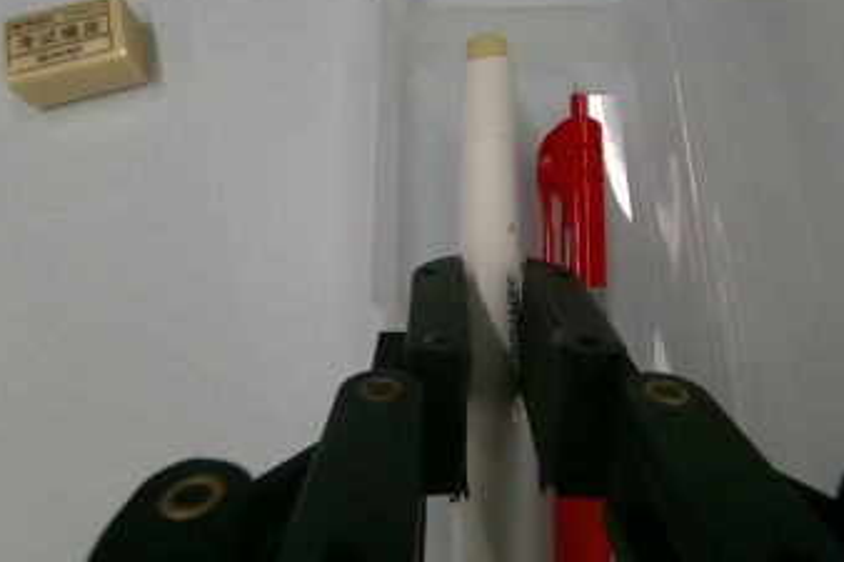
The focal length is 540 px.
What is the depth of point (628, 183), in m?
0.14
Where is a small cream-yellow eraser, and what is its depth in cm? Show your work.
Location: (73, 53)
Edges: (60, 5), (82, 95)
Apparent size = √((82 - 60)² + (95 - 5)²) = 93 px
Physical size ≈ 2.4 cm
Distance from the camera = focal length · physical size / apparent size = 540 · 2.4 / 93 = 13.9 cm
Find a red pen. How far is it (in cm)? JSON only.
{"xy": [570, 146], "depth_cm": 13.3}
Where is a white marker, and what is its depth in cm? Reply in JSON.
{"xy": [498, 530], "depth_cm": 8.0}
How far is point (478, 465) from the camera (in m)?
0.08
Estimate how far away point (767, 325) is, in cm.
13.0
